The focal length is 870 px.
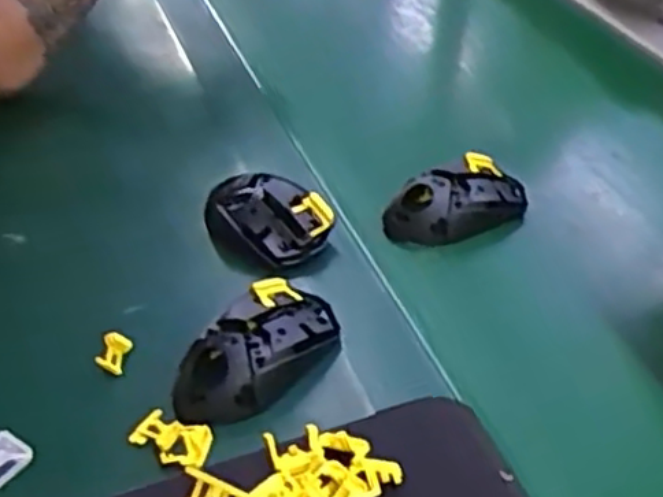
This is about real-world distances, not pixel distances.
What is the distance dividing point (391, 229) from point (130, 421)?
25.1 cm

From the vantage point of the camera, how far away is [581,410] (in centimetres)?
74.5

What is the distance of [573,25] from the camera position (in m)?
1.193

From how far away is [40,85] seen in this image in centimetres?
90.5

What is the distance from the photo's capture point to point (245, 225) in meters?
0.641

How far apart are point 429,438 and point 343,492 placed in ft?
0.219

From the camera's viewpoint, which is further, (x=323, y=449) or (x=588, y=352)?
(x=588, y=352)

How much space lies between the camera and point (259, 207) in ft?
2.141

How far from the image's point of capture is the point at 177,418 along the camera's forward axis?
20.65 inches

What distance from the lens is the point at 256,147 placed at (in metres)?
0.734

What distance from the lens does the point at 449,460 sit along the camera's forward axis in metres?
0.491

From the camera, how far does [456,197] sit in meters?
0.671

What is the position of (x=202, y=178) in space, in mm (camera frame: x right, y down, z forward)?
(-108, -58, 731)

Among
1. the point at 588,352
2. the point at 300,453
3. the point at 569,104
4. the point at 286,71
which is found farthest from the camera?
the point at 286,71

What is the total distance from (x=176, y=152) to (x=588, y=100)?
751mm

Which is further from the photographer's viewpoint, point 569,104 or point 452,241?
point 569,104

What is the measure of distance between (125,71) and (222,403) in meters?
0.512

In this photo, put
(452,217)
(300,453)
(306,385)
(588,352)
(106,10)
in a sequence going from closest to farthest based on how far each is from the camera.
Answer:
(300,453) → (306,385) → (452,217) → (588,352) → (106,10)

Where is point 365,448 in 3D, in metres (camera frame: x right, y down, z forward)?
(0.019, 0.113, 0.494)

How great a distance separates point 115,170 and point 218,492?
394 millimetres

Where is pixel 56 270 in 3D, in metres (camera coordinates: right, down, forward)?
(-0.208, 0.017, 0.661)

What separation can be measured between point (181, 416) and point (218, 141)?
0.318 m

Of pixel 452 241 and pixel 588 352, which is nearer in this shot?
pixel 452 241
